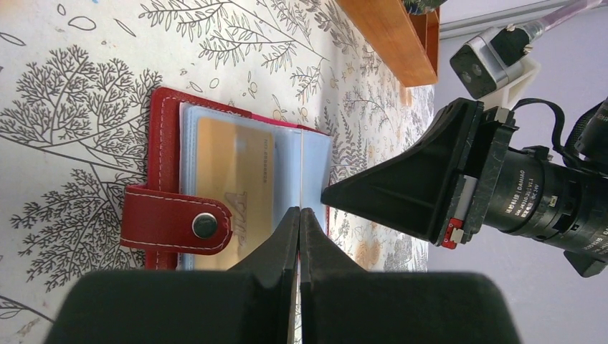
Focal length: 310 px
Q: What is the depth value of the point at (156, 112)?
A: 126mm
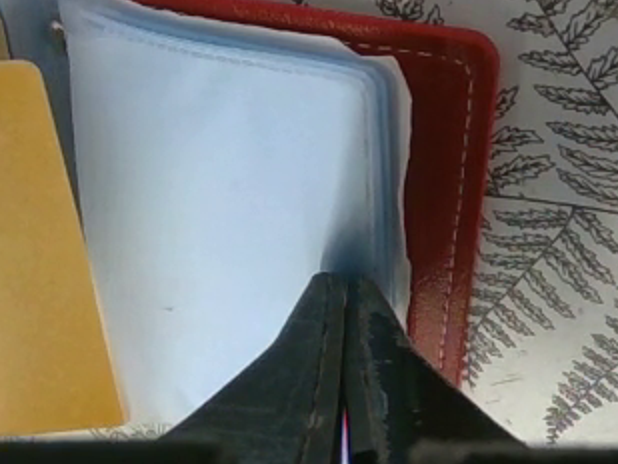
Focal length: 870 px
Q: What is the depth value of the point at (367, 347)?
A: 108mm
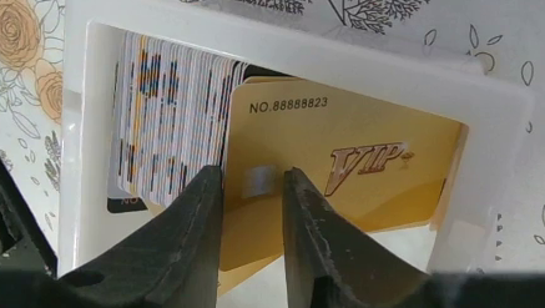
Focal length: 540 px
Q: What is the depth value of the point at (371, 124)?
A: 149mm
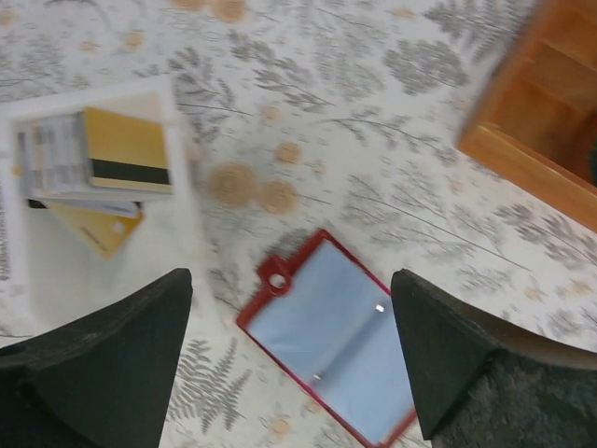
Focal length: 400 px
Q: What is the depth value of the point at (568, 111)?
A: 349mm
